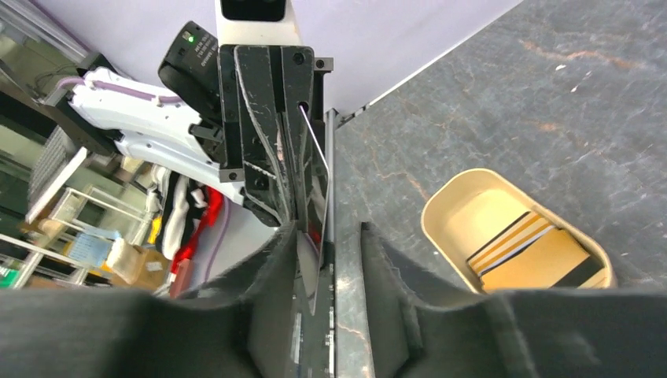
(1) Distance of the surface at (313,333) from the lens?
Solution: ~0.480m
(2) Is the surface at (573,271) farther from the camera than the surface at (32,272), or is it the other way around?
Solution: the surface at (32,272)
(3) Which sits in front relative to the camera, the surface at (309,28) or the surface at (224,57)?
Solution: the surface at (224,57)
